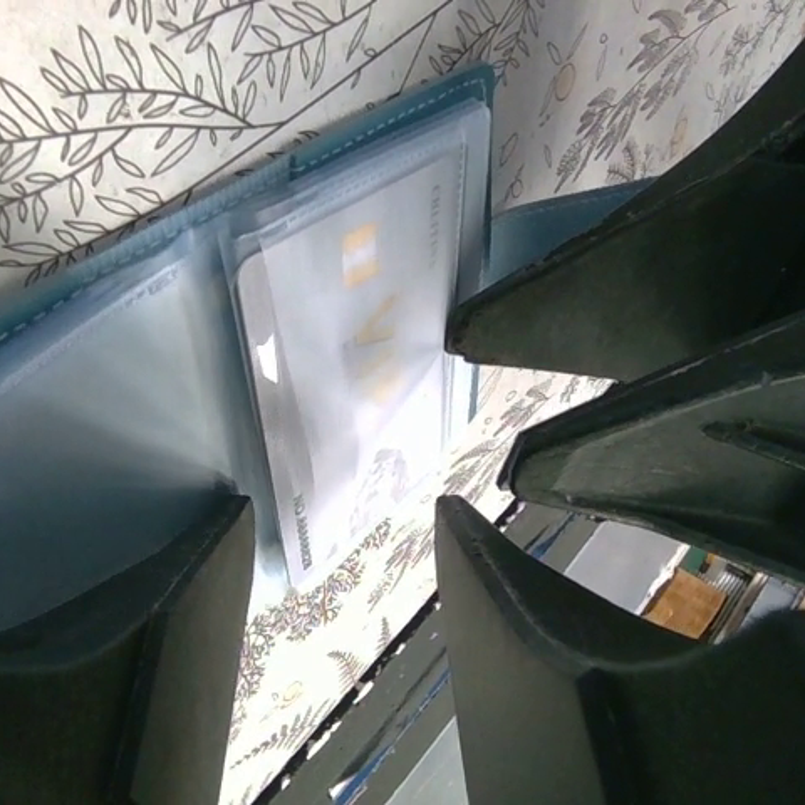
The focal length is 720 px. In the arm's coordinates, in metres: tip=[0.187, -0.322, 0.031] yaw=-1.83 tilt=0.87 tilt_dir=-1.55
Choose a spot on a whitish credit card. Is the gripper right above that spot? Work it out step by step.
Whitish credit card: pixel (363, 361)
Where the gripper would land: (309, 477)
Error right in the picture ≈ 0.018 m
Error up in the picture ≈ 0.020 m
Picture right, in the arm's axes = (cos(yaw), sin(yaw)) = (cos(-1.83), sin(-1.83)) = (-0.256, -0.967)
Picture up, in the arm's axes = (-sin(yaw), cos(yaw)) = (0.967, -0.256)
Move = error right × picture right + error up × picture up = 0.018 × (-0.256, -0.967) + 0.020 × (0.967, -0.256) = (0.015, -0.023) m
New position = tip + move = (0.187, -0.322) + (0.015, -0.023) = (0.202, -0.345) m
Distance to move = √(0.015² + (-0.023)²) = 0.027 m
Lined up (within 0.02 m)? 0.027 ≥ 0.02, so no
